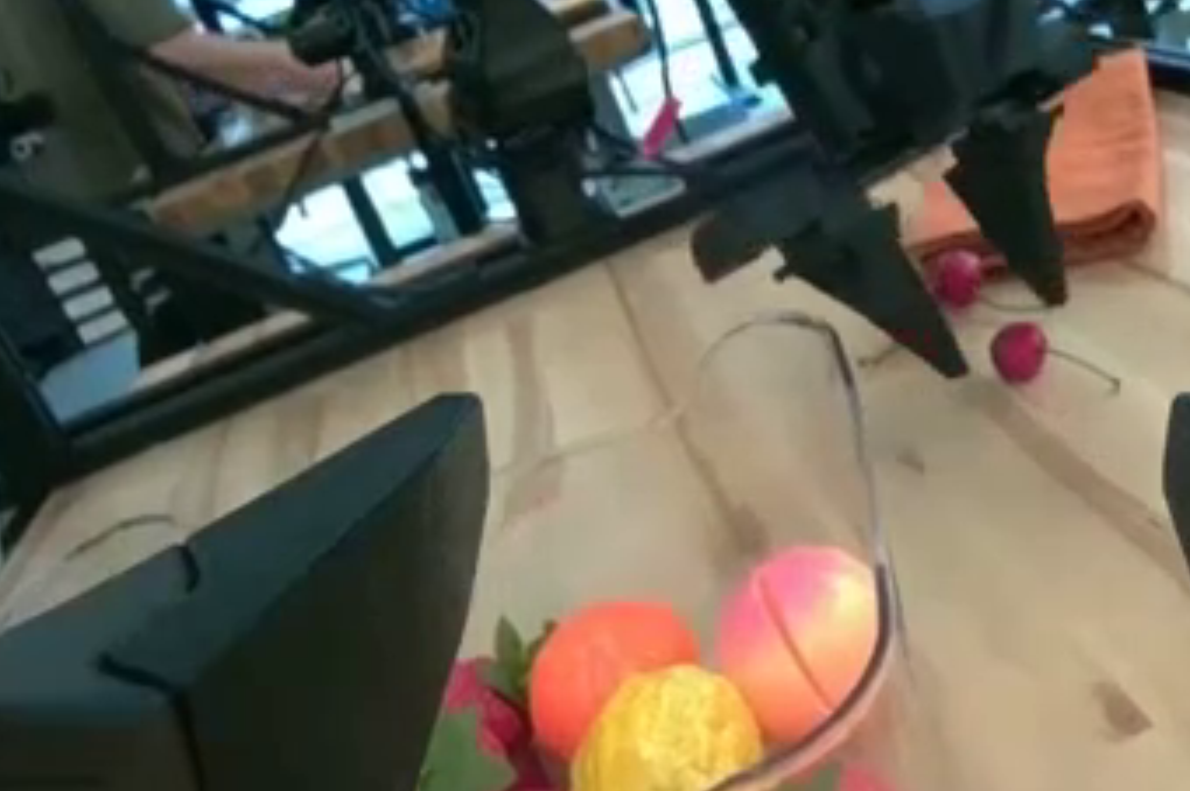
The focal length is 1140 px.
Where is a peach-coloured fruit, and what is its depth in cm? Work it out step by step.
Location: (799, 631)
Edge pixels: (743, 691), (867, 567)
Apparent size = √((867 − 743)² + (691 − 567)²) = 175 px
True size ≈ 4.7 cm
Distance from the camera = focal length × true size ÷ apparent size = 1140 × 4.7 ÷ 175 = 30.6 cm
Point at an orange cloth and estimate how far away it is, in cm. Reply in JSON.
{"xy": [1100, 162], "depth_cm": 59.6}
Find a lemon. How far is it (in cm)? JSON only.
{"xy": [673, 740], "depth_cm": 27.1}
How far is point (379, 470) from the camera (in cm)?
8.5
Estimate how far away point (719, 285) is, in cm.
64.9
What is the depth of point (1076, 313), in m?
0.48
